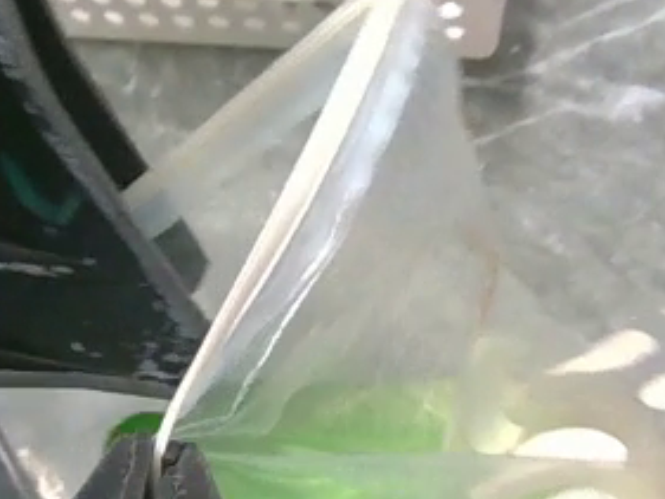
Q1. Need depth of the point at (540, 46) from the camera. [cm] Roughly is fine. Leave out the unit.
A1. 40

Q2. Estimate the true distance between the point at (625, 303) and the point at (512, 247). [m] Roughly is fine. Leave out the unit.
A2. 0.04

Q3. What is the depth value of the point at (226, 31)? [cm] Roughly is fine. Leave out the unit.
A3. 41

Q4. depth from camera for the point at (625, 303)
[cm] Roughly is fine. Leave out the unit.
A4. 36

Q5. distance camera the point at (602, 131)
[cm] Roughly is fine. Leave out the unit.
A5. 39

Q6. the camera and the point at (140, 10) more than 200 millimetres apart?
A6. Yes

